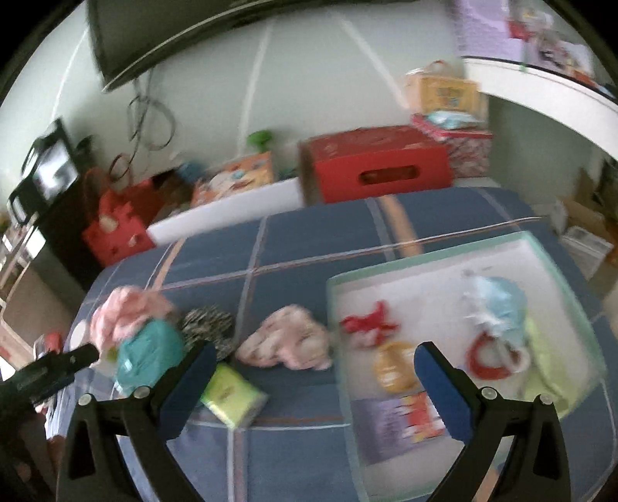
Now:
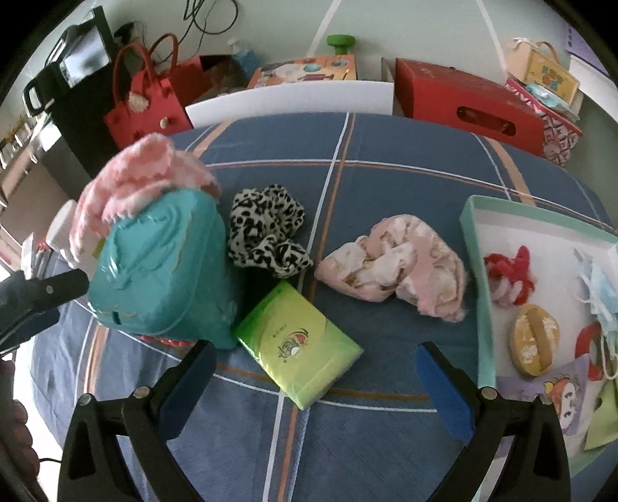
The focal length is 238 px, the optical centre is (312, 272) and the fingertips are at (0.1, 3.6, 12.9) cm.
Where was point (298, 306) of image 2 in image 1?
[228, 374]
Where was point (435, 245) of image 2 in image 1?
[302, 323]
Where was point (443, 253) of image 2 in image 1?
[309, 326]
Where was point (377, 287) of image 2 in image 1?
[267, 358]
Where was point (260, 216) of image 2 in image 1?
[201, 327]
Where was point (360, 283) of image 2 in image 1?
[259, 357]
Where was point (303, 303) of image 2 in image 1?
[231, 372]
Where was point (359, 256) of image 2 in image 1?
[257, 341]
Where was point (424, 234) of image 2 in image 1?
[297, 317]
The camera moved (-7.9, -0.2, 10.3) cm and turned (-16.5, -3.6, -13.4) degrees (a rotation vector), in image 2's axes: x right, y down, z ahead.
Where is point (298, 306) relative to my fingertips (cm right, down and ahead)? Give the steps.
Same point in image 1: (228, 374)
Lens distortion: too large to triangulate
Depth ≈ 13.5 cm
Right of the camera = (x - centre x) * depth / focal length = (298 - 312) * 13.5 / 238 = -0.8 cm
Down from the camera = (y - centre y) * depth / focal length = (306 - 272) * 13.5 / 238 = 1.9 cm
Offset = (right, down, depth) - fingertips = (-0.8, 1.9, 13.5) - (0.1, 3.6, 12.9) = (-0.9, -1.7, 0.6) cm
Between the fingers? maybe
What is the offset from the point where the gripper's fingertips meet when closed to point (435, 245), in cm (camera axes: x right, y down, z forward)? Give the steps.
Same point in image 1: (302, 323)
Lens distortion: too large to triangulate
Depth ≈ 14.2 cm
Right of the camera ≈ 8.1 cm
Down from the camera ≈ -1.8 cm
Offset = (right, down, depth) - fingertips = (8.1, -1.8, 14.2) - (0.1, 3.6, 12.9) = (8.0, -5.4, 1.3) cm
Between the fingers? no
